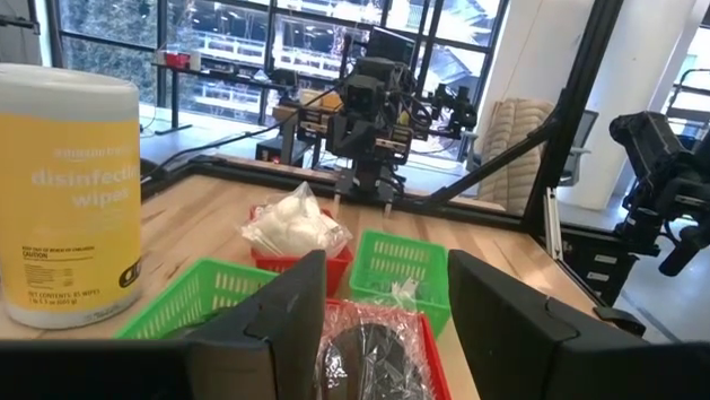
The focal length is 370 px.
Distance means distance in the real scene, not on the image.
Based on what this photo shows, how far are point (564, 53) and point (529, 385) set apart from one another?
4.305 m

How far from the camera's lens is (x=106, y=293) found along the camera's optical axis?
33.4 centimetres

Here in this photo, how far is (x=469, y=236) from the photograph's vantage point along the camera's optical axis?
69.9cm

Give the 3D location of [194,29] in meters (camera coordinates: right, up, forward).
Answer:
(-1.901, 2.016, 4.341)

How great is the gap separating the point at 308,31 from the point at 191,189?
3942 millimetres

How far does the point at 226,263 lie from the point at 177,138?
4.094 meters

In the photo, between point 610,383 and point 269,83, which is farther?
point 269,83

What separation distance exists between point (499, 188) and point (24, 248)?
9.235ft

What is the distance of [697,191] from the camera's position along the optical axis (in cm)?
65.6

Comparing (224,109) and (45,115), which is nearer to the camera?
(45,115)

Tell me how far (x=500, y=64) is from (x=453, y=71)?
48.4cm

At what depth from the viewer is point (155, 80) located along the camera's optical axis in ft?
14.782

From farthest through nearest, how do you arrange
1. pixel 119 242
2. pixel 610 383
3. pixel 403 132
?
pixel 403 132, pixel 119 242, pixel 610 383

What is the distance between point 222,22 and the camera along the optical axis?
4.271 m

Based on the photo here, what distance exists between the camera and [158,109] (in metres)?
4.553

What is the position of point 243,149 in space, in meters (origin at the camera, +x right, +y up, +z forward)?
(-1.107, 0.497, 3.640)

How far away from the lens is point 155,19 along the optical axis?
4.299 metres

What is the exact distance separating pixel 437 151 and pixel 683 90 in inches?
93.68

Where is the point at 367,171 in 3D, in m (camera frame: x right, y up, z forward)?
(0.026, 0.060, 0.768)

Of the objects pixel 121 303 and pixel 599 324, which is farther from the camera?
pixel 121 303

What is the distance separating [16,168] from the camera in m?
0.271

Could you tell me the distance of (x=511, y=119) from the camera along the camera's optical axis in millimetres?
2950

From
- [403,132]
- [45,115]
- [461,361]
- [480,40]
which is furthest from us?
[480,40]
